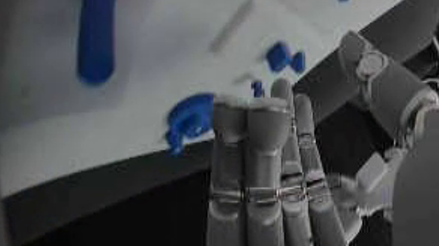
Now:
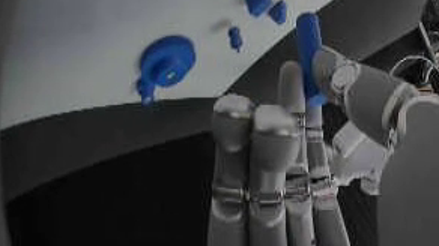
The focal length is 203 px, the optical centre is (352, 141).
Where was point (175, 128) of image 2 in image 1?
[199, 163]
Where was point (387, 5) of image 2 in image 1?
[400, 33]
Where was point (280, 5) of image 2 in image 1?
[298, 56]
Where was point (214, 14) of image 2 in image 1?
[236, 72]
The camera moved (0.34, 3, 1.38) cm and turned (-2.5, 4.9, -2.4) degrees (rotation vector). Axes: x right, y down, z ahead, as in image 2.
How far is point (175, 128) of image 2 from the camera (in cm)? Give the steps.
Same point in image 1: (199, 163)
Lens distortion: too large to triangulate
Depth by eye ≈ 31.3 cm
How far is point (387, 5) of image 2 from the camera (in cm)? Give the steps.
Same point in image 1: (400, 33)
Lens distortion: too large to triangulate
Depth by eye ≈ 36.4 cm
